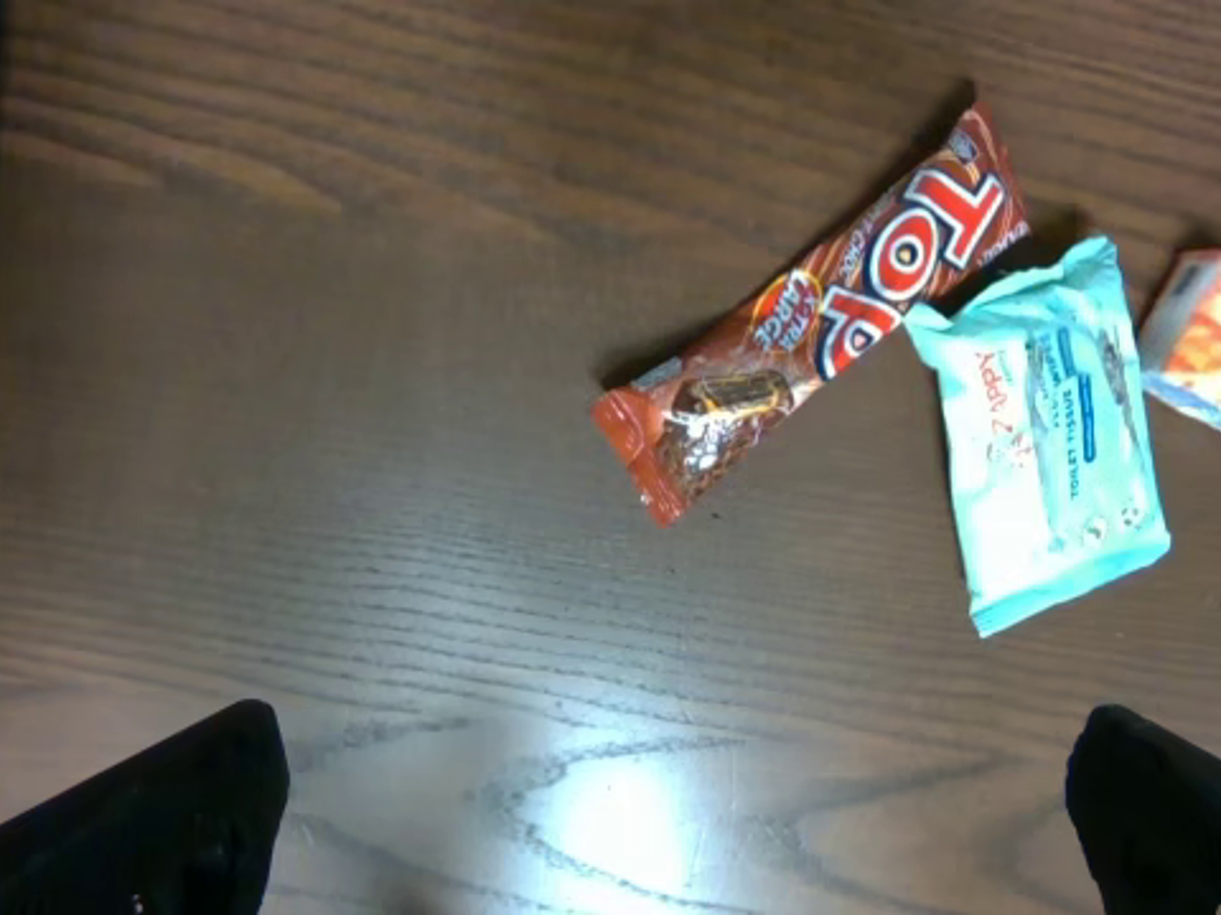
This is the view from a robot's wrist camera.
Figure out the length of the teal packet.
12.1 cm
Any idea how wide the teal packet is?
6.9 cm
